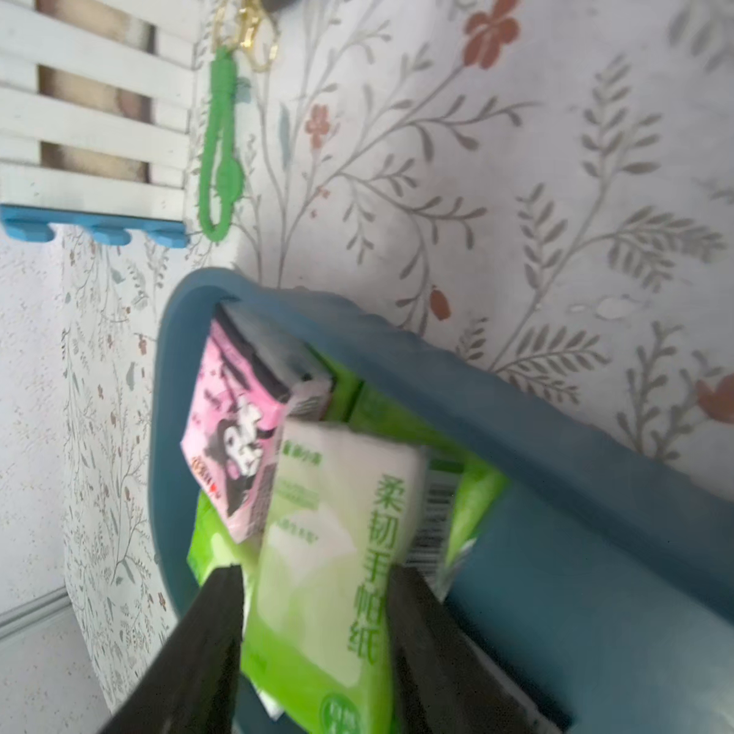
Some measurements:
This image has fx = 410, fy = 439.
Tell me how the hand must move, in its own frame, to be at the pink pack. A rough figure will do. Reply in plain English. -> The fingertips need to go 0.02m left, 0.02m up and 0.06m forward.
